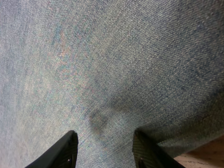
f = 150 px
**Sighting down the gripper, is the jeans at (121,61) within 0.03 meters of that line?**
Nope.

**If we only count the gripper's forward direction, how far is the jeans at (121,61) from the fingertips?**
Approx. 11 millimeters.

